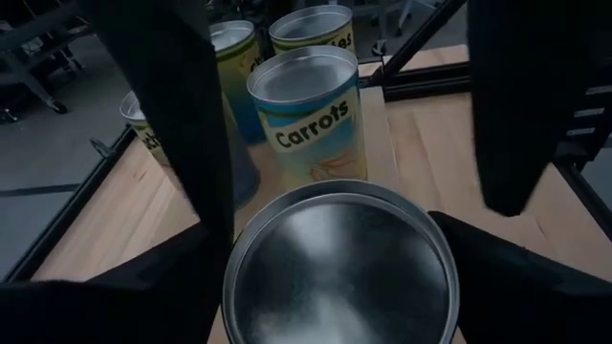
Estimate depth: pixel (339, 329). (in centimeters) About 8.7cm from the camera.
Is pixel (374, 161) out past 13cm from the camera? yes
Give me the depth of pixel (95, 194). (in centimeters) Close to 54.8cm.
